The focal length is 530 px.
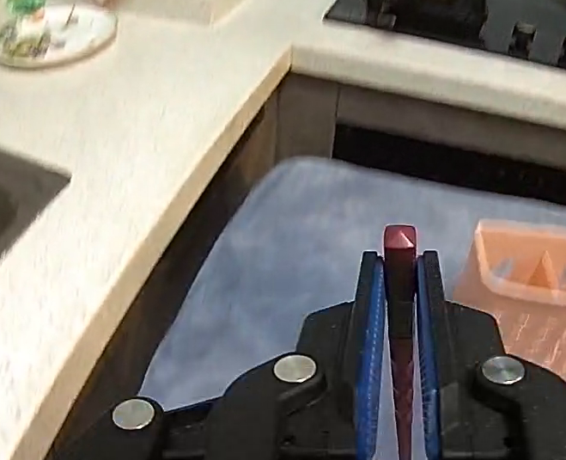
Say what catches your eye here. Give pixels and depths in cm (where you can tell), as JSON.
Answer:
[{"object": "dark red chopstick", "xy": [400, 345]}, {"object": "blue cloth", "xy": [261, 302], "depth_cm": 48.3}]

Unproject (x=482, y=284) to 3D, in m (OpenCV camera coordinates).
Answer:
(0.126, 0.038, 0.323)

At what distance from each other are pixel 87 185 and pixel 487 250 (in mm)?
371

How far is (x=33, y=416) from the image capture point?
328mm

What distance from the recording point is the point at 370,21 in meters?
0.806

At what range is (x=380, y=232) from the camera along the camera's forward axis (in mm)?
553

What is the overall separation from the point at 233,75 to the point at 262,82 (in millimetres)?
41

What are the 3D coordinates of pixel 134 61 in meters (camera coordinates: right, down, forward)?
(-0.211, -0.219, 0.682)

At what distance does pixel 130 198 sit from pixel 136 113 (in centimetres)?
14.5

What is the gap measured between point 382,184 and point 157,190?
0.262 m

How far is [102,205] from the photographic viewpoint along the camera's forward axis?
18.98 inches

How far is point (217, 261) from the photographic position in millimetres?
517

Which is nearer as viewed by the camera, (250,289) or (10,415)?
(10,415)

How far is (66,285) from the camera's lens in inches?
16.21

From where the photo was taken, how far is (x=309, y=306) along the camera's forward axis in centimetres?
48.1

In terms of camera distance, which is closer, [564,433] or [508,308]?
[564,433]

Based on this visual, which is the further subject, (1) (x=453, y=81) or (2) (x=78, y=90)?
(1) (x=453, y=81)

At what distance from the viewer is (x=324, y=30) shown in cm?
78.7
